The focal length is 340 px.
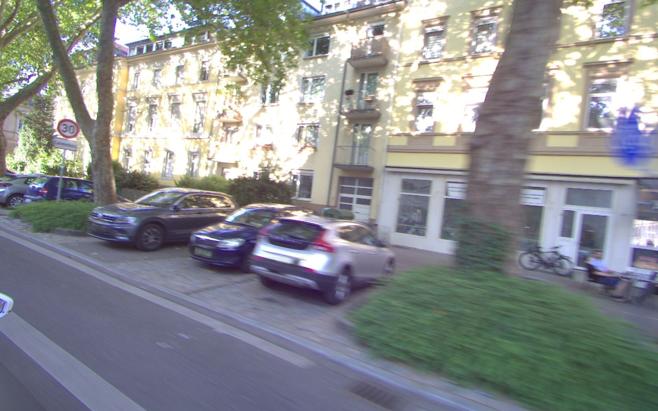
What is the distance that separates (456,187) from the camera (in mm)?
15985

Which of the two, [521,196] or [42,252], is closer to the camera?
[521,196]

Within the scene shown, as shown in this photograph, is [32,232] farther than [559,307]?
Yes

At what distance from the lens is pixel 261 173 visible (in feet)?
54.4

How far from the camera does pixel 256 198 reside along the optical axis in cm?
1759

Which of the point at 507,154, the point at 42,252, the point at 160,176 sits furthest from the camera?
the point at 160,176

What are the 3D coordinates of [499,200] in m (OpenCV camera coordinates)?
(2.52, -0.21, 5.03)

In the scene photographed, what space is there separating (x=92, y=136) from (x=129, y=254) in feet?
17.3

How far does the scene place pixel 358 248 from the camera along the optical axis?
6.60 m

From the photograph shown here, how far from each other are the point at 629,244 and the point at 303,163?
15.6 meters

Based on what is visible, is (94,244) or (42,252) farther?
(94,244)

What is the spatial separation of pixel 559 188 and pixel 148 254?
15080 mm

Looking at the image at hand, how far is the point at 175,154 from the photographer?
89.2 ft

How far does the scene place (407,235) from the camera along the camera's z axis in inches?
672

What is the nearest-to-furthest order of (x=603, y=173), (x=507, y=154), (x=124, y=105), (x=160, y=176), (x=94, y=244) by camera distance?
1. (x=507, y=154)
2. (x=94, y=244)
3. (x=603, y=173)
4. (x=160, y=176)
5. (x=124, y=105)

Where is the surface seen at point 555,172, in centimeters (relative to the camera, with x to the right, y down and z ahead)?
(929, -166, 1396)

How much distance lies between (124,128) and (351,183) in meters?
24.3

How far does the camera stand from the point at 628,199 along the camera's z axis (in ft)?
41.8

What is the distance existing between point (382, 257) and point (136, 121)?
3057cm

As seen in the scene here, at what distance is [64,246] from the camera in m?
8.25

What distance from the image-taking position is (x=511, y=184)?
496 centimetres

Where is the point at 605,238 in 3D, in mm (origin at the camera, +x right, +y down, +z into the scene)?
(10640, 880, 13085)

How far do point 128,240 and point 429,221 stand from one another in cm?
1281
